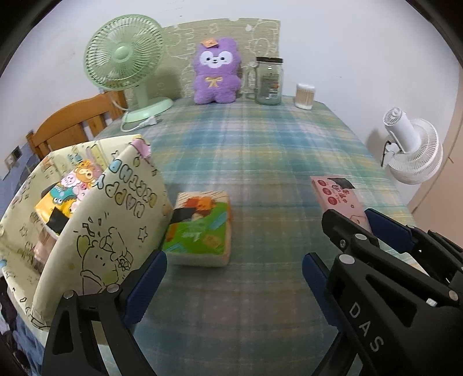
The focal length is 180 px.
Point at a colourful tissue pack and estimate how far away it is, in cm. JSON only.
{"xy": [198, 237], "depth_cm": 14.0}
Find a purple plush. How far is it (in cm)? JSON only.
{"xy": [216, 64], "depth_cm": 37.0}
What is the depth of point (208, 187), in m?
0.216
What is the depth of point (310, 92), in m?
0.380
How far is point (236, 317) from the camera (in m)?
0.119
